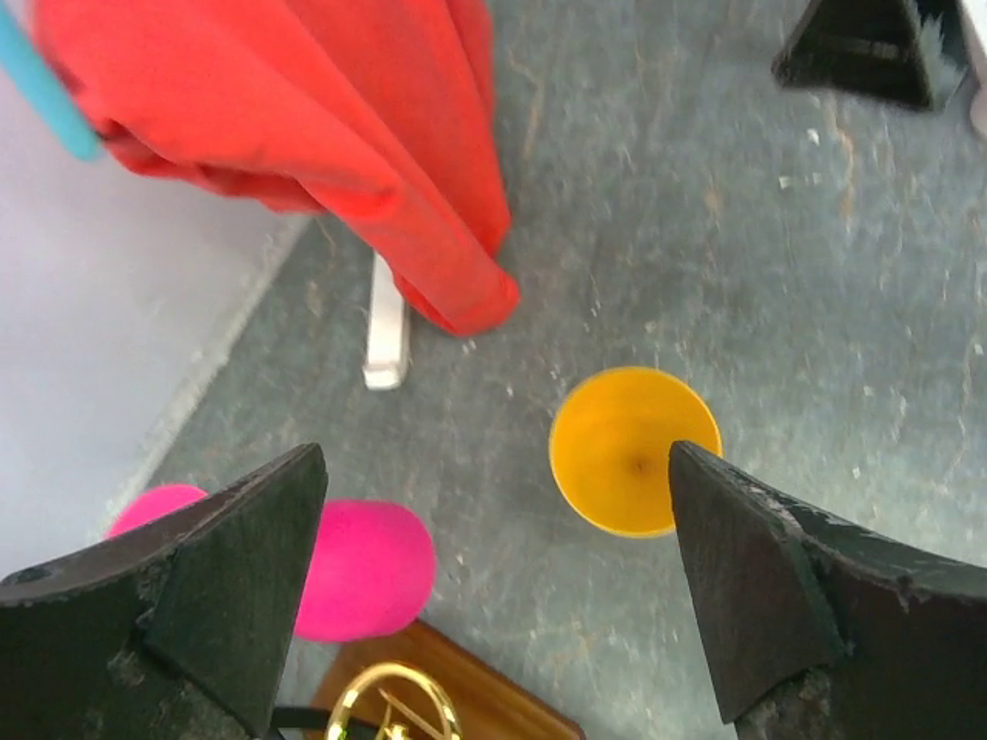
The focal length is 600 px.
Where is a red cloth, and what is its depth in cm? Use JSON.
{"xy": [347, 108], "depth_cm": 26.3}
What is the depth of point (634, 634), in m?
0.426
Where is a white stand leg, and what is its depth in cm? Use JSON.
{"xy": [386, 369], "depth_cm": 49.1}
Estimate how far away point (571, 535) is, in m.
0.453
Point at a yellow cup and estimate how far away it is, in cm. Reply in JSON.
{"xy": [619, 424], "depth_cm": 37.1}
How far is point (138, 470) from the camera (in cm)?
54.1
